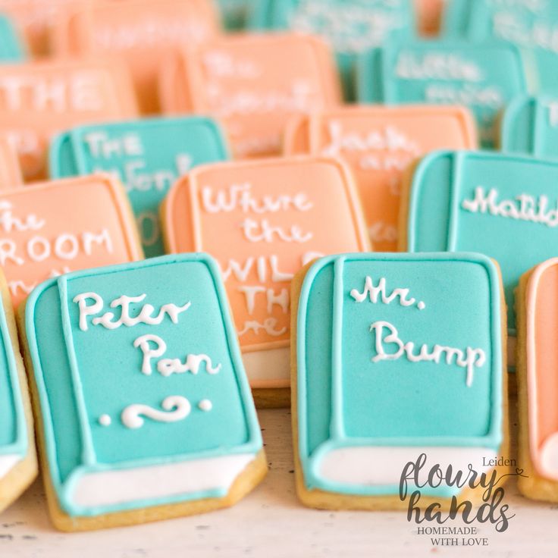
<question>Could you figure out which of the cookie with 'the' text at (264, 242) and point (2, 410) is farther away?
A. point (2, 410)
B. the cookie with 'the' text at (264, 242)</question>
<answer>B</answer>
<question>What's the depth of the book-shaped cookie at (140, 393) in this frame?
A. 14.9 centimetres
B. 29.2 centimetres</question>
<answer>B</answer>
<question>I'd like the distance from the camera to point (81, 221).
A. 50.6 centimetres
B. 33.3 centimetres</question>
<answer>B</answer>
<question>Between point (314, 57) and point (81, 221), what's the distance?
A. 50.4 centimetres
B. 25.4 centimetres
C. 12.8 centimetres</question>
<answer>C</answer>
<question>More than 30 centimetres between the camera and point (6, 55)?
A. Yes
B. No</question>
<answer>A</answer>
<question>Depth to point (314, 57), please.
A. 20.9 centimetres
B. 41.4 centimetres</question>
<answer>B</answer>
